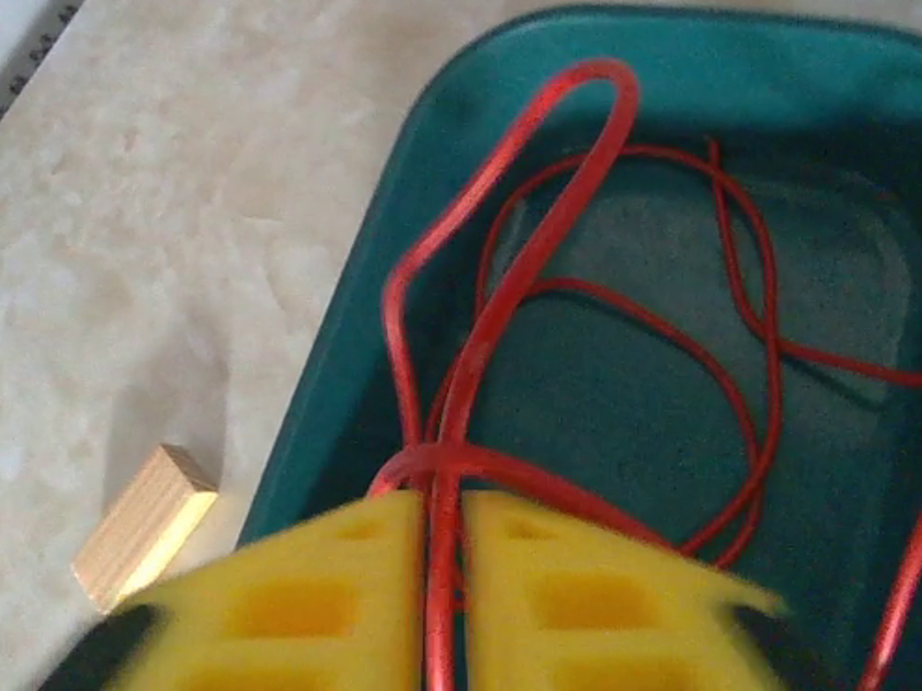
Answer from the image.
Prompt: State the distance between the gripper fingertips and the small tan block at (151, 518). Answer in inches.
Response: 8.9in.

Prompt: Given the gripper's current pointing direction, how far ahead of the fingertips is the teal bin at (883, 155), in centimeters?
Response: 13.0cm.

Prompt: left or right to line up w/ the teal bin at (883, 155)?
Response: Right.

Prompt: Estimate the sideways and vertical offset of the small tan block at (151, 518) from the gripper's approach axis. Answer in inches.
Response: 4.3in to the left, 5.5in down.

